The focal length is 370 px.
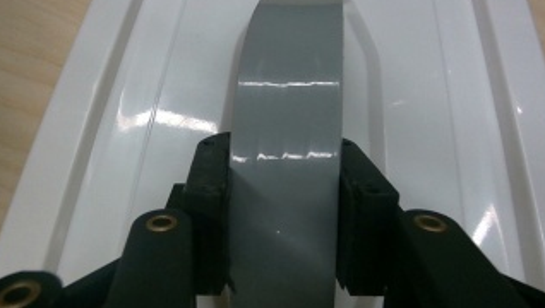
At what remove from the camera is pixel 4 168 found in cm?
13.4

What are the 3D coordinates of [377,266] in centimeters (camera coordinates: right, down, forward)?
(2.0, 2.2, 7.6)

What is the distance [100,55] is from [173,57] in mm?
30

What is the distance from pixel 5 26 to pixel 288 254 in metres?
0.162

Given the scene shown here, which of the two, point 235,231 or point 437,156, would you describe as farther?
point 437,156

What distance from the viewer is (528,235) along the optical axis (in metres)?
0.141

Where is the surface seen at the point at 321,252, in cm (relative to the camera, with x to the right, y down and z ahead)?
(1.0, 2.0, 7.9)

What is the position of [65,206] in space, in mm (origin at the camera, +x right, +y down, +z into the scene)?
(-75, 19, 129)

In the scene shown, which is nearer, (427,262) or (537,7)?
(427,262)

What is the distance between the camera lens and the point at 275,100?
8.4cm

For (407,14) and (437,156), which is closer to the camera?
(437,156)

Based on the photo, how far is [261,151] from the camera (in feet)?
0.267

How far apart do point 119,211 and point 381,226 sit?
0.316 ft

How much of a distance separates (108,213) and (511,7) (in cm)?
19.4

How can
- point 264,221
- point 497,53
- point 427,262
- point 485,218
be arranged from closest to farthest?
point 427,262 < point 264,221 < point 485,218 < point 497,53

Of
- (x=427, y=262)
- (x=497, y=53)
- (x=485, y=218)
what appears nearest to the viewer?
(x=427, y=262)

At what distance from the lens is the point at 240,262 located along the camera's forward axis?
0.080 m

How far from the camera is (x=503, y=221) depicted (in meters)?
0.142

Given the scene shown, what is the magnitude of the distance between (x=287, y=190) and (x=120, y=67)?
0.104 metres

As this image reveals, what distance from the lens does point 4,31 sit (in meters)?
0.152

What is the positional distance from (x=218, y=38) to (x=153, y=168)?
6.3cm

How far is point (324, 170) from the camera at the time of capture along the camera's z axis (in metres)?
0.080

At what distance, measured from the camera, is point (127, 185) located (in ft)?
0.439
